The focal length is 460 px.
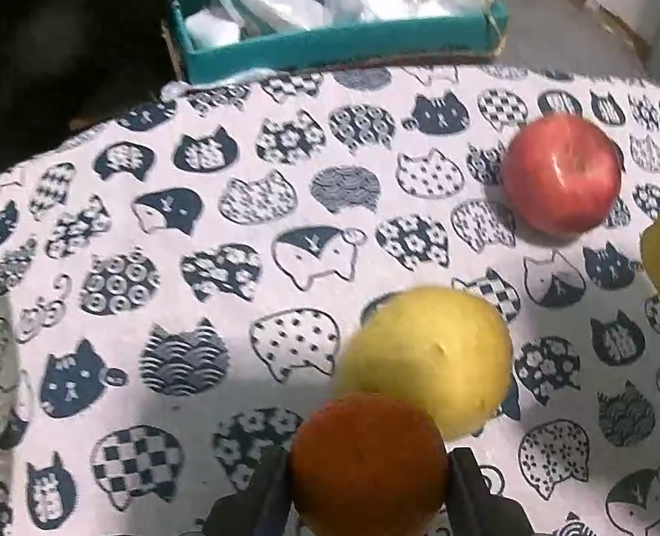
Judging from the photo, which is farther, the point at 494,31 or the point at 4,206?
the point at 494,31

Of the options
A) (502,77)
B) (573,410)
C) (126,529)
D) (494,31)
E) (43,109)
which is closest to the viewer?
(126,529)

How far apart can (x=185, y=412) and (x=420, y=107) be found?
23.5 cm

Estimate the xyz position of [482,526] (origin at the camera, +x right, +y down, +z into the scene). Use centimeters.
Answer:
(2.8, 4.8, 7.2)

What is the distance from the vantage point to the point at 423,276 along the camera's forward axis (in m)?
0.23

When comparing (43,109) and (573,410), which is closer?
(573,410)

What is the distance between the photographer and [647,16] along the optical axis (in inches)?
45.26

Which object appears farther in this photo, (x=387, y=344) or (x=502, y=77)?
(x=502, y=77)

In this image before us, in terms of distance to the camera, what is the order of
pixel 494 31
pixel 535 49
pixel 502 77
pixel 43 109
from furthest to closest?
1. pixel 535 49
2. pixel 43 109
3. pixel 494 31
4. pixel 502 77

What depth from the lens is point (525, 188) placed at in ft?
0.74

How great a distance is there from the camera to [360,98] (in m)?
0.28

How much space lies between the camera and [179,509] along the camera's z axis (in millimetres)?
152

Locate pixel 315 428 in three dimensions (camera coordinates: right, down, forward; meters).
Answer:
(-0.004, 0.039, 0.107)

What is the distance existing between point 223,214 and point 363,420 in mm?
165

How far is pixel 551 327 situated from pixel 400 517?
170 mm

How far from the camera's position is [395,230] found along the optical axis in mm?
250

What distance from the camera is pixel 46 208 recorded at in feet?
0.78

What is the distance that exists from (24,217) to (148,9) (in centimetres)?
36.1

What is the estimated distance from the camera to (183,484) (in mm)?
159

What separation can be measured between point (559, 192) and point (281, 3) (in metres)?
0.37

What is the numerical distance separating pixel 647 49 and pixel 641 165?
4.623ft

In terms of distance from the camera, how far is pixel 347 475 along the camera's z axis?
0.10 m

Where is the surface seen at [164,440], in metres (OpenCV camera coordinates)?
(-0.070, 0.068, 0.169)
